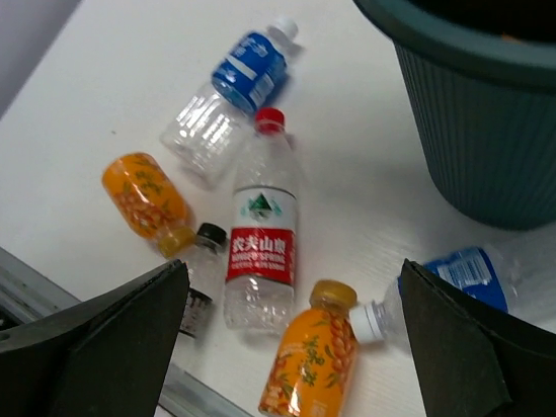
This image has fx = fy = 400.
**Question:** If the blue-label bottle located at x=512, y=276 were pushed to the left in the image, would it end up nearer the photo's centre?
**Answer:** Yes.

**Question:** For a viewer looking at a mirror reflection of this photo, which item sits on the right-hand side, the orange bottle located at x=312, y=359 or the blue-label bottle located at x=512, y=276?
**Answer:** The orange bottle.

